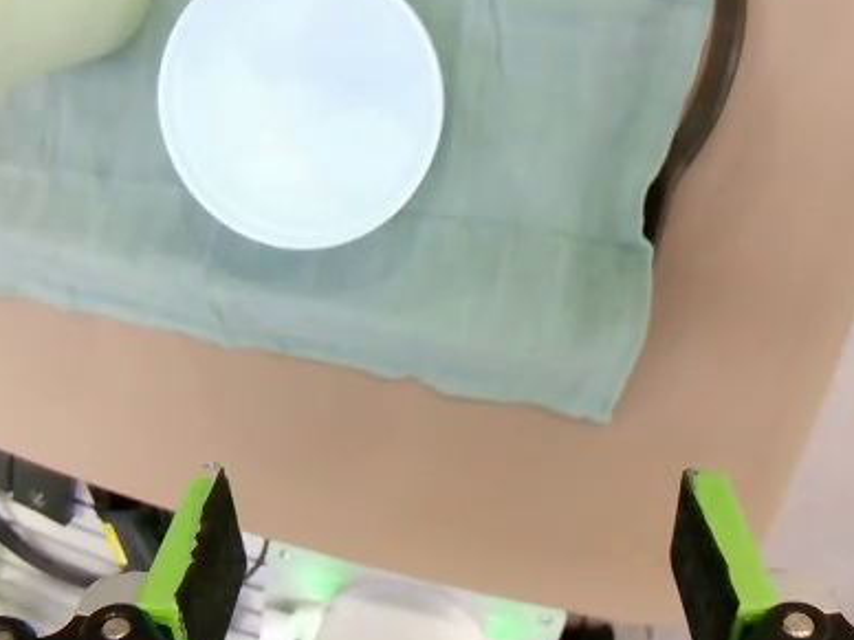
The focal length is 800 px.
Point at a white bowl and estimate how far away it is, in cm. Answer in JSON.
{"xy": [300, 95], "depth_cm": 33.8}
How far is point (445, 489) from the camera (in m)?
0.41
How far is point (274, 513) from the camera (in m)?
0.45
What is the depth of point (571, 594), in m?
0.41
